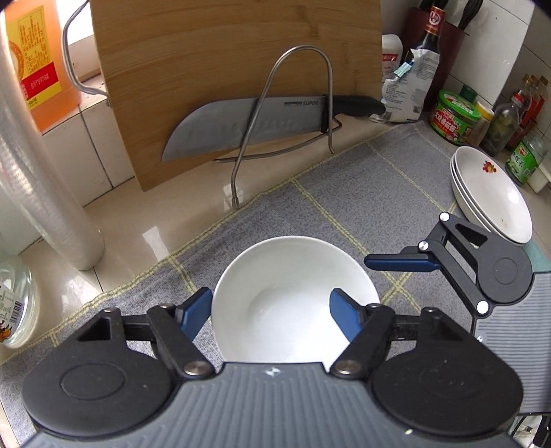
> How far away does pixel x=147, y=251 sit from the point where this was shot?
22.2 cm
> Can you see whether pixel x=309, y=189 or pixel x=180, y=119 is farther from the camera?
Pixel x=309, y=189
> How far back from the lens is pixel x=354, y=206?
27.5 cm
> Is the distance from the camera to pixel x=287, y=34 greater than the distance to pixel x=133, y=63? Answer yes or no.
Yes
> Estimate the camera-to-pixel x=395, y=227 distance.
26.6 cm
